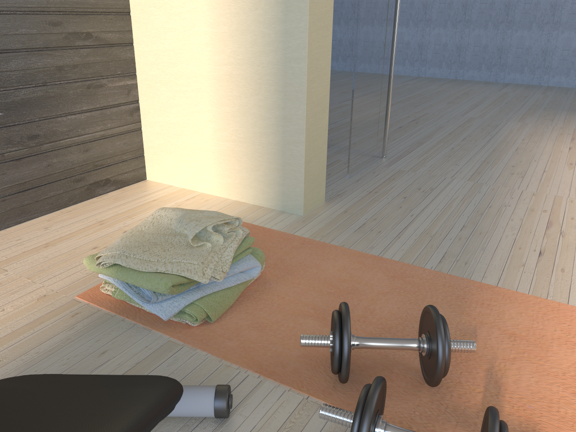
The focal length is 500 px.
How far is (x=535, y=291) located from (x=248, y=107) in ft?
4.05

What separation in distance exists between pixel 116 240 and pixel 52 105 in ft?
2.69

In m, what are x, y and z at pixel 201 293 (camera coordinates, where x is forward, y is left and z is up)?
(1.32, 0.23, -0.20)

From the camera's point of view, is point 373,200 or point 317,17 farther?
point 373,200

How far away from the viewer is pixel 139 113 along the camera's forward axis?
233cm

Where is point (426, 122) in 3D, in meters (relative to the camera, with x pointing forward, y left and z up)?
(3.87, -1.08, 0.73)

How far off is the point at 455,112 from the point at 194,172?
9.22 ft

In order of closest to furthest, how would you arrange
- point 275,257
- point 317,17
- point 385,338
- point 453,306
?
point 385,338, point 453,306, point 275,257, point 317,17

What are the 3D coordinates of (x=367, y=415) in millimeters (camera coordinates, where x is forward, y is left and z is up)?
(823, -130, -330)

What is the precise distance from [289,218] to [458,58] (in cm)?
535

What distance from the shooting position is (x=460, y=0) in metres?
6.22

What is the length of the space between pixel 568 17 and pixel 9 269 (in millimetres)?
6307

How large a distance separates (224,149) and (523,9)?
5.31 metres

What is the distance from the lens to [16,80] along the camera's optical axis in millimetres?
1800

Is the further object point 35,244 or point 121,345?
point 35,244

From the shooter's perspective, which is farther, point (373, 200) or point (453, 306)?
point (373, 200)

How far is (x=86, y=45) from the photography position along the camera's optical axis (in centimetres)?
202

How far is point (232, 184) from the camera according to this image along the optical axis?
2185mm

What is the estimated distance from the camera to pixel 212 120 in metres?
2.13

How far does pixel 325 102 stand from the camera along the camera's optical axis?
6.61 feet

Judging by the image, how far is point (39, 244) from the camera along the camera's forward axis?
1763 mm

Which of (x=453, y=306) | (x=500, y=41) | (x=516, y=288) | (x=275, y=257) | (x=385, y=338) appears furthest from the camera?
(x=500, y=41)

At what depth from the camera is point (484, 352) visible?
1228 mm
